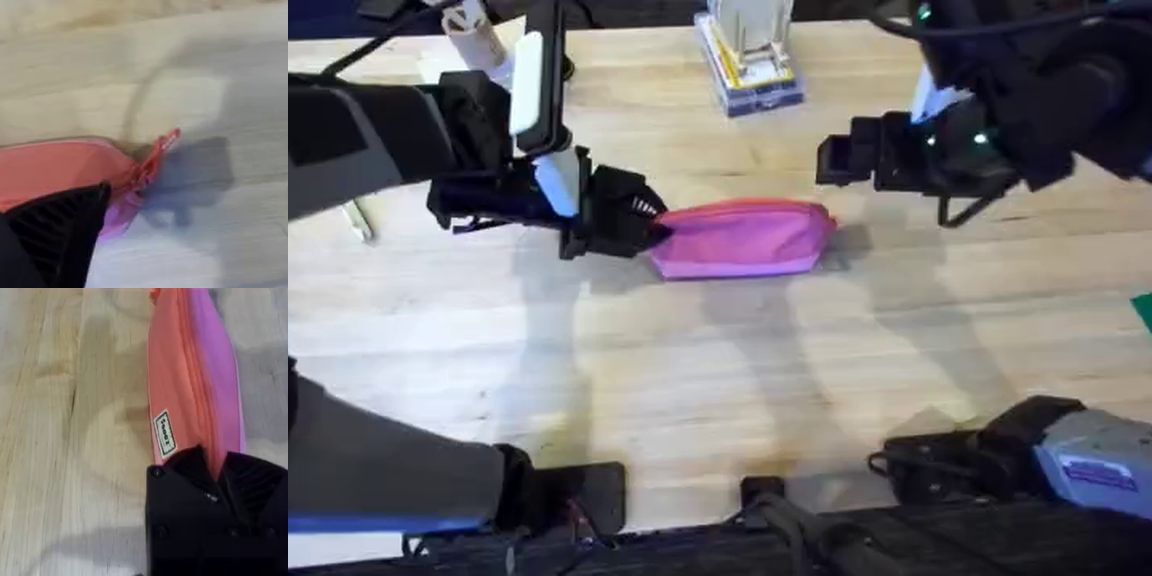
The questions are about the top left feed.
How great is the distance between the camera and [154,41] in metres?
0.312

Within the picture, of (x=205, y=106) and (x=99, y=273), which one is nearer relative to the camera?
(x=205, y=106)

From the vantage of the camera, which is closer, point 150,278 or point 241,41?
point 241,41

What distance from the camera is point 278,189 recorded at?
0.310m

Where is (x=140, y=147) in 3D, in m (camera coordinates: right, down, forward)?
(-0.002, 0.003, 0.322)

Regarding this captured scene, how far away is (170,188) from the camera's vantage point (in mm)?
322

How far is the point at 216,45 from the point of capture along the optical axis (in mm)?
305

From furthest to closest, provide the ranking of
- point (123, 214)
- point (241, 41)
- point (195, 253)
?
point (195, 253) → point (241, 41) → point (123, 214)

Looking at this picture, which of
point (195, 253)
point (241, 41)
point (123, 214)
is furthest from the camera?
point (195, 253)

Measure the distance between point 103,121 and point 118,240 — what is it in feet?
0.326

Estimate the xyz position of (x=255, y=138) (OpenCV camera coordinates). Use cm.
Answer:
(8.8, -0.4, 30.9)

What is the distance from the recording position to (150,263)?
33.1 centimetres

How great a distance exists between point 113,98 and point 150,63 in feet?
0.131

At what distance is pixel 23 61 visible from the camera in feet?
1.072

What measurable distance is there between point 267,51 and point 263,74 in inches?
0.69

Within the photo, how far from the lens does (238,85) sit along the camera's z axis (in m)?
0.306

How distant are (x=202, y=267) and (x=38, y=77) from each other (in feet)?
0.664

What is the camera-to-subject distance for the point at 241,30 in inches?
11.87

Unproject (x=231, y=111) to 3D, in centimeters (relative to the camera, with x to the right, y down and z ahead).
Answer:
(6.9, -2.6, 30.9)

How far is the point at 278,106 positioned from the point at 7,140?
218mm

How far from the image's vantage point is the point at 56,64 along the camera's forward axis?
324 mm

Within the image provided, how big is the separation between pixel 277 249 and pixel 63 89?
21.6 centimetres
